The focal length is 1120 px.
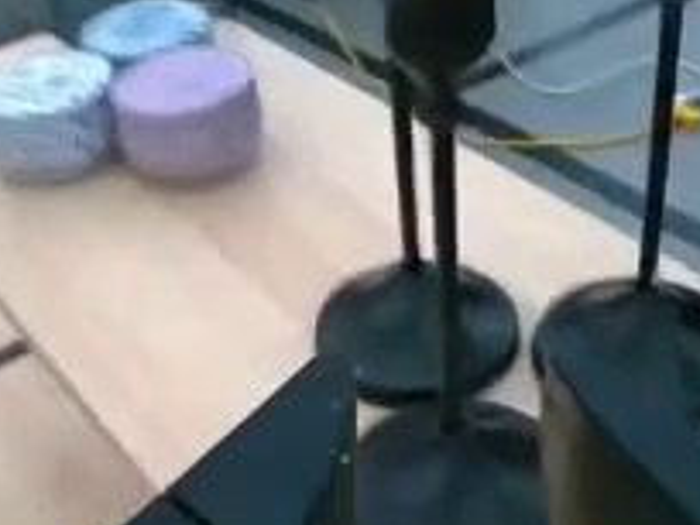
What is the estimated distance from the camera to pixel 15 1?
123.32 inches

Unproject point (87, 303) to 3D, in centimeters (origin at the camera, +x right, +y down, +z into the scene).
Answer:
(-9.7, 1.5, 41.4)

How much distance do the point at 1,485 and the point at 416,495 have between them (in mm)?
304

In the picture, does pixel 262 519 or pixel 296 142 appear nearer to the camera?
pixel 262 519

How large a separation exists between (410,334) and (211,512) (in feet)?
0.956

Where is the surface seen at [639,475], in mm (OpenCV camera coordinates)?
(20, 15, 80)

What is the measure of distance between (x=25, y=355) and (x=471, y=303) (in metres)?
0.334

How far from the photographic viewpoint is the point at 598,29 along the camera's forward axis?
2.787 meters

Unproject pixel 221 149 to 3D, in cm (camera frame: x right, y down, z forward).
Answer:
(-5.3, -4.7, 45.9)

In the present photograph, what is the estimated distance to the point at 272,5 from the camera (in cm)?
307.3

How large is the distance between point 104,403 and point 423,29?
0.645 ft

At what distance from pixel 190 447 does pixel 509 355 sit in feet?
0.347

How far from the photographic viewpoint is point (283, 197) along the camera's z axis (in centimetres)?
45.9

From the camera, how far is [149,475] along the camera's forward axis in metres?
0.344

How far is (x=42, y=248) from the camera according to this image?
0.446 m

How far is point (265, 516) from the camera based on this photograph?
0.073 metres

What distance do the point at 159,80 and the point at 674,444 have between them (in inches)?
15.86

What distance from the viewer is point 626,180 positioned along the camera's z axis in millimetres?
2236

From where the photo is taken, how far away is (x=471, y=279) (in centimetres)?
38.7
